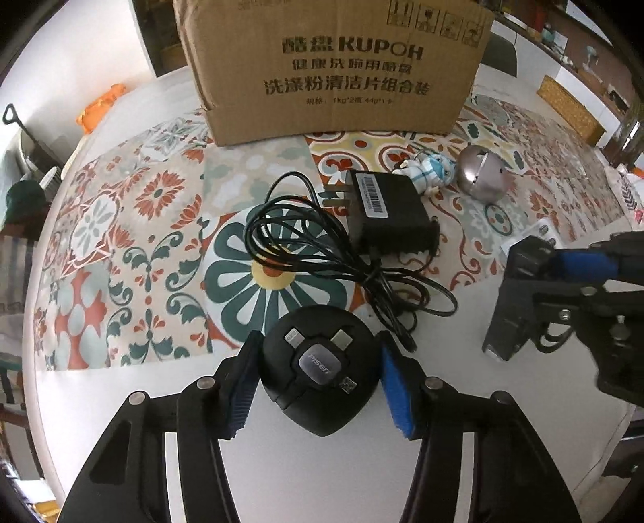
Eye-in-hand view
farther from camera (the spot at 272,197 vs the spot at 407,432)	The spot at 272,197.
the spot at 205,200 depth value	0.17 meters.
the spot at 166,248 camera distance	0.15 meters.
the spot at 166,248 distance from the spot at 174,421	0.13 meters.
